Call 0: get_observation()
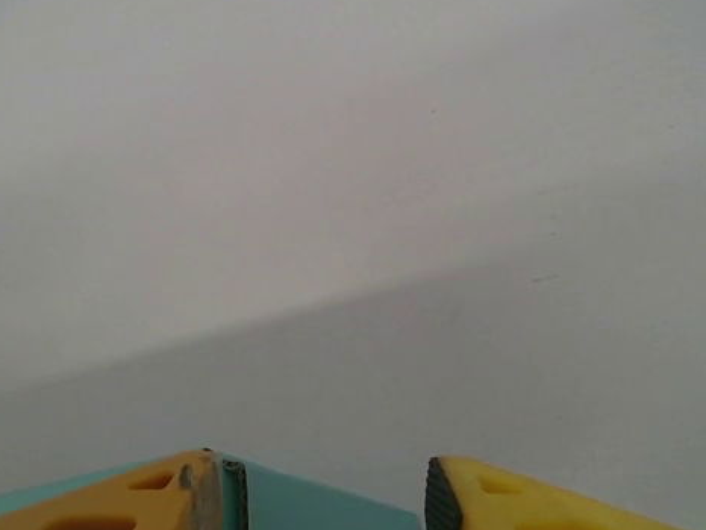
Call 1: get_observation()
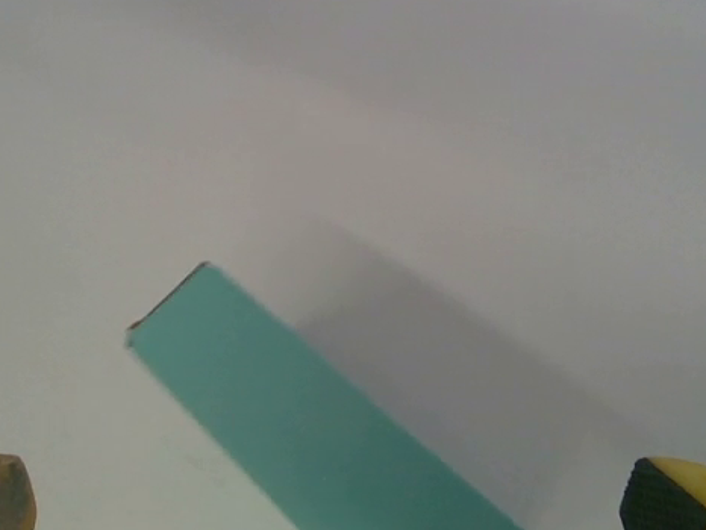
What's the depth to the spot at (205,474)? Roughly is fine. roughly 285 mm
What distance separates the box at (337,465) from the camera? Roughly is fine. roughly 178 mm
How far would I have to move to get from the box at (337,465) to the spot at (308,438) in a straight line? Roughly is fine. roughly 12 mm
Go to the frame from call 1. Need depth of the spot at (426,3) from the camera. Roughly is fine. roughly 398 mm
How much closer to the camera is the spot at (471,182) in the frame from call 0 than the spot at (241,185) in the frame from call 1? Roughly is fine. 134 mm
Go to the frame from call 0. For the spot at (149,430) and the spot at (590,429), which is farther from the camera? the spot at (149,430)
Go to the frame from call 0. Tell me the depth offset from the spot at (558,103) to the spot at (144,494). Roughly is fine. roughly -146 mm
